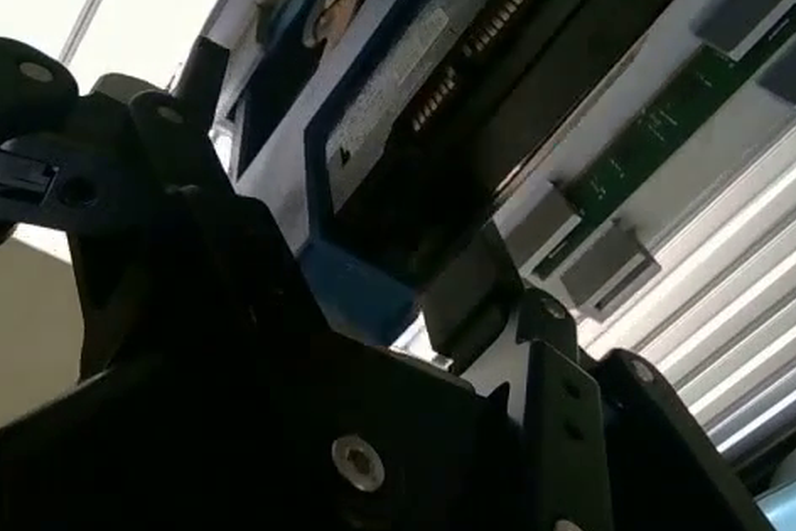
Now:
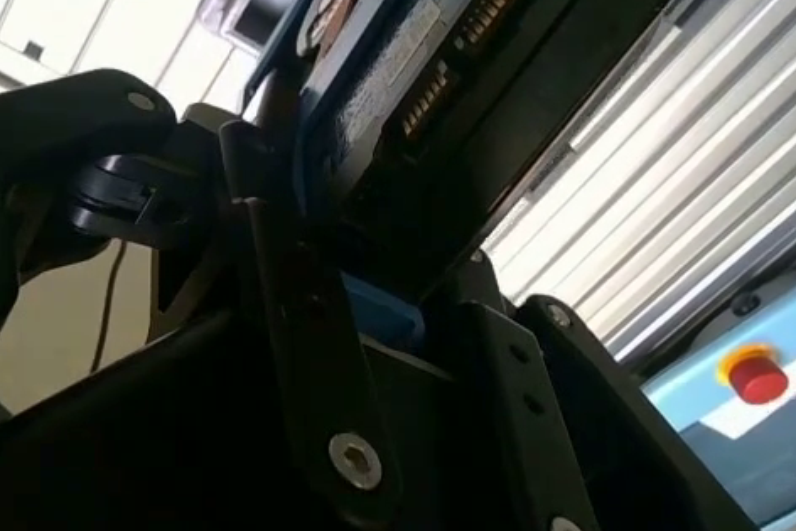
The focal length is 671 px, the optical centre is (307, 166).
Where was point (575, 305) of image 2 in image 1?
hidden
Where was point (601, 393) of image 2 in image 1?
on the gripper
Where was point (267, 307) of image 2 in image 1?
on the gripper
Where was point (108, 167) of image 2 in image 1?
moved
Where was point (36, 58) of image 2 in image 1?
out of view
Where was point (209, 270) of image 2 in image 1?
on the gripper
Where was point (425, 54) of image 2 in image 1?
moved
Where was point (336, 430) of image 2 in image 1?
on the gripper
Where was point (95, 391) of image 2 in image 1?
on the gripper
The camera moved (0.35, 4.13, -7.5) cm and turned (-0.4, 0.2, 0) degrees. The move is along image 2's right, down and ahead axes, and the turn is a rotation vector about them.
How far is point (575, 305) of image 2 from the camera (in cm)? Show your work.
Same point in image 1: hidden, so can't triangulate
Depth by eye ~ 43.2 cm
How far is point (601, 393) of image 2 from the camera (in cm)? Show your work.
Same point in image 1: it moves with the camera, so can't triangulate
Depth by eye ~ 10.7 cm
